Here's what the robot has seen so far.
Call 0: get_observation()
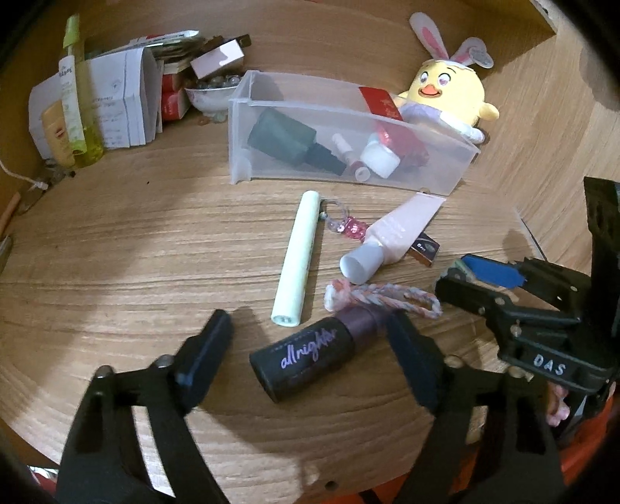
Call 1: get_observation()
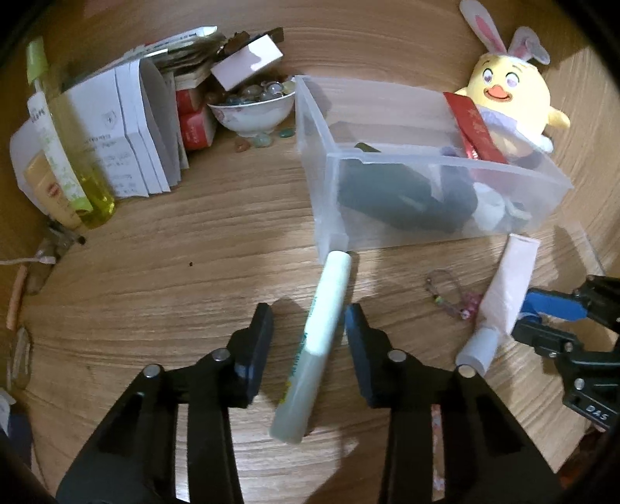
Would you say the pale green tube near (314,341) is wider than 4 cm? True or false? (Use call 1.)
False.
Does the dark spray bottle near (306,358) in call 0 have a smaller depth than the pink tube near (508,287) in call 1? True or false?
True.
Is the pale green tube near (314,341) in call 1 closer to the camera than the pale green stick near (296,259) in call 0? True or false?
True.
